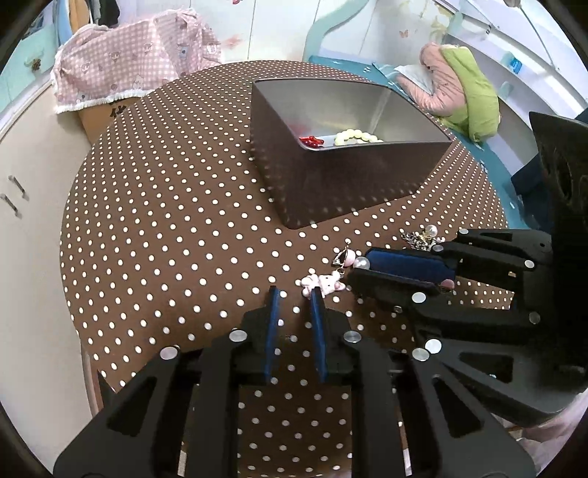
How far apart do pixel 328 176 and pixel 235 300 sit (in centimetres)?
8.8

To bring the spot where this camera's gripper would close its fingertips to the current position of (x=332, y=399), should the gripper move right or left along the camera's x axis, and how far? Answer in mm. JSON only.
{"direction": "right", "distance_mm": 22}

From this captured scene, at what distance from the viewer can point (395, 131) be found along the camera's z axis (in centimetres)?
19.8

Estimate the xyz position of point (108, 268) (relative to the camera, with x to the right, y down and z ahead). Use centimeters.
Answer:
(-12.9, 2.2, 11.7)

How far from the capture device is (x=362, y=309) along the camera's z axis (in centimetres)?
13.3

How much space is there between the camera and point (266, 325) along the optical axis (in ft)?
0.29

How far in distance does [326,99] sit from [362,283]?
156 millimetres

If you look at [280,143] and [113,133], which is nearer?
[280,143]

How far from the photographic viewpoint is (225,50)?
3.363 ft

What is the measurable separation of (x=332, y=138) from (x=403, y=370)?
210mm

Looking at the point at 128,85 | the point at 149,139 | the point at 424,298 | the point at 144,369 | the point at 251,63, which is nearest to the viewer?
the point at 144,369

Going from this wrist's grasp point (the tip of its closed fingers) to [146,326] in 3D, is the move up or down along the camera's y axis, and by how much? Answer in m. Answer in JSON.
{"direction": "down", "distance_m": 0.019}

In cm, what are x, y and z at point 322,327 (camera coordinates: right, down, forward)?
(1.2, 3.7, 8.7)

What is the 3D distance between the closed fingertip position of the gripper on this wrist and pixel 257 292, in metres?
0.02

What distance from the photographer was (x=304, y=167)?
0.11 meters

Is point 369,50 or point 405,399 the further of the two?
point 369,50

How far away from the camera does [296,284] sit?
13.6cm

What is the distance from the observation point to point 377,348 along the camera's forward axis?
69mm

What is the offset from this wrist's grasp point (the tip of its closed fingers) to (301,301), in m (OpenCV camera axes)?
(0.004, 0.003, 0.000)

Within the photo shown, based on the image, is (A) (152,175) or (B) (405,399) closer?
(B) (405,399)

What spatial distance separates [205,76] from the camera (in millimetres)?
278

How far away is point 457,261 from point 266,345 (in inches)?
4.42

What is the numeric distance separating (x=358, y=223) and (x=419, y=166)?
2.69 inches

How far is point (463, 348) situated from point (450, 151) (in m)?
0.32

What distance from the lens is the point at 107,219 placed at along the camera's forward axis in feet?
0.44

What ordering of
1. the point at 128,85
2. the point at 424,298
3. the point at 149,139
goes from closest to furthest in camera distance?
the point at 424,298
the point at 149,139
the point at 128,85

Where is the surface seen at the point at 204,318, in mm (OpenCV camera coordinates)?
(-52, 47, 116)
